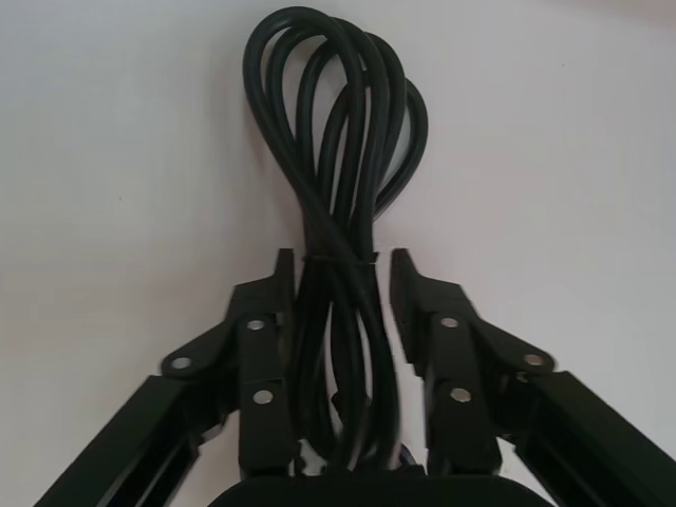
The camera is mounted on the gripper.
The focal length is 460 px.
ok so point (375, 52) and point (531, 168), which one is further away from the camera in this shot
Answer: point (531, 168)
Camera-to-point (569, 252) range?
Answer: 19.9 cm
Based on this photo, what's the distance between point (559, 250) and point (616, 78)?
Answer: 7.8 cm
How far back from the lens is point (616, 78)?
Answer: 20.1 cm
Does the gap between the lens and point (593, 95) exceed 50 cm?
Answer: no
